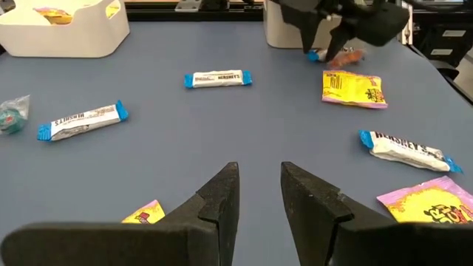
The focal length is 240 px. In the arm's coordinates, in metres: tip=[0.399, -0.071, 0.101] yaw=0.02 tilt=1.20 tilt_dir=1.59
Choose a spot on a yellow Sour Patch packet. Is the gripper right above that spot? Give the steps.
Yellow Sour Patch packet: pixel (352, 89)
Where the gripper would land: (250, 263)
Offset right in the image: about 0.139 m
Offset up in the image: about 0.209 m
Image right, in the arm's axes = (cos(yaw), sin(yaw)) = (cos(0.02), sin(0.02)) = (1.000, 0.020)
Image up, in the arm's axes = (-sin(yaw), cos(yaw)) = (-0.020, 1.000)
Move = offset right * image right + offset up * image up = 0.139 * (1.000, 0.020) + 0.209 * (-0.020, 1.000) = (0.135, 0.212) m
Goal = tip + move = (0.399, -0.071) + (0.135, 0.212) = (0.534, 0.141) m
Distance to move = sqrt(0.135^2 + 0.212^2) = 0.251 m
Lined up (within 0.02 m)? 0.251 >= 0.02, so no
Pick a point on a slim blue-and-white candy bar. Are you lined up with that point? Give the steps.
Slim blue-and-white candy bar: pixel (76, 124)
Where the gripper would land: (250, 263)
Offset right in the image: about -0.192 m
Offset up in the image: about 0.138 m
Image right, in the arm's axes = (cos(yaw), sin(yaw)) = (cos(0.02), sin(0.02)) = (1.000, 0.020)
Image up, in the arm's axes = (-sin(yaw), cos(yaw)) = (-0.020, 1.000)
Move = offset right * image right + offset up * image up = -0.192 * (1.000, 0.020) + 0.138 * (-0.020, 1.000) = (-0.195, 0.134) m
Goal = tip + move = (0.399, -0.071) + (-0.195, 0.134) = (0.204, 0.063) m
Distance to move = sqrt((-0.195)^2 + 0.134^2) = 0.237 m
Lined up (within 0.02 m)? 0.237 >= 0.02, so no
